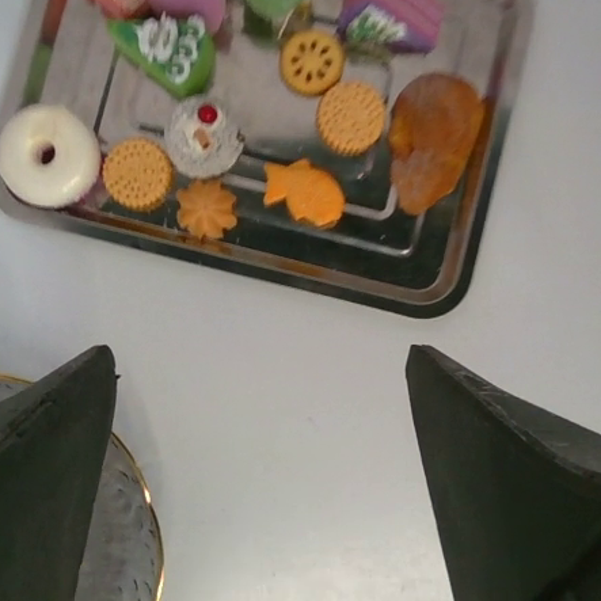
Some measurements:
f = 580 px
camera range to the cookie at (350, 109): 40.5 centimeters
the orange-brown pastry at (438, 109) real width: 5.6 centimeters
grip width for the cookie at (350, 109): 4.7 centimeters
longest extent of the orange-brown pastry at (438, 109): 9.5 centimeters
viewer distance to the tray at (390, 262): 41.2 centimeters
the orange-brown pastry at (438, 109) depth estimate: 39.2 centimeters
